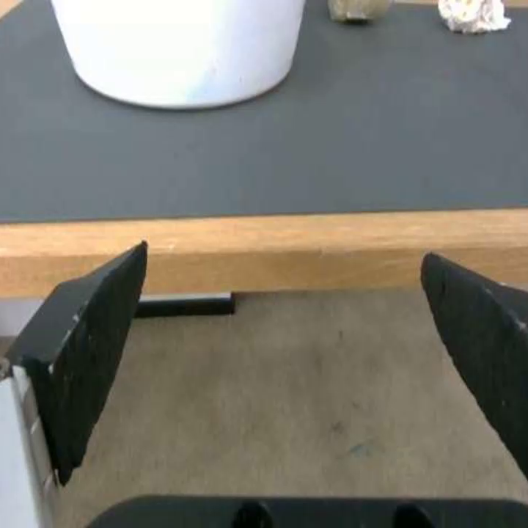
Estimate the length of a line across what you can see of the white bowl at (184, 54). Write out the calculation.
Physical size ≈ 16.8 cm
Edge pixels: (69, 54), (293, 54)
Size in pixels = 293 - 69 = 224 px
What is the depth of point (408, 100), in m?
0.293
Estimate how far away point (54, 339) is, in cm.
8.1
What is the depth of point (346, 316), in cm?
112.3
